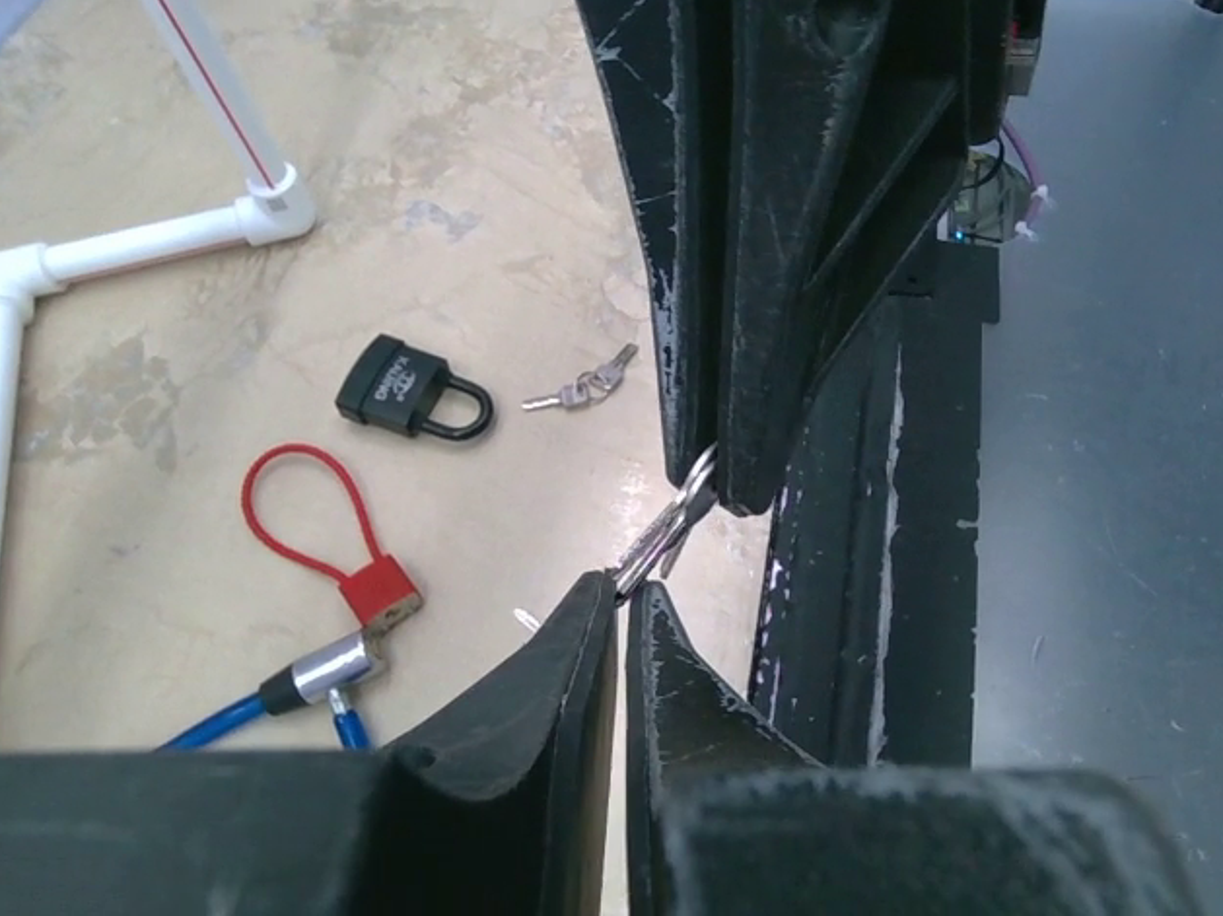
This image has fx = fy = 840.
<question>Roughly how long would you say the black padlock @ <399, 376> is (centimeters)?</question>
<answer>Estimated 8.8 centimeters.</answer>
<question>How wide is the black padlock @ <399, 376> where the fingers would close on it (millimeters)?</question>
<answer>Best guess: 52 millimeters.</answer>
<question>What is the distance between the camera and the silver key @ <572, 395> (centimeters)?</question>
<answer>Depth: 52.1 centimeters.</answer>
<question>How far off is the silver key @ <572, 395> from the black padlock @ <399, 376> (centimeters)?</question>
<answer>It comes to 10.4 centimeters.</answer>
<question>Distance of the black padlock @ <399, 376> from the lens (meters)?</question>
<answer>The camera is 0.502 meters from the black padlock @ <399, 376>.</answer>
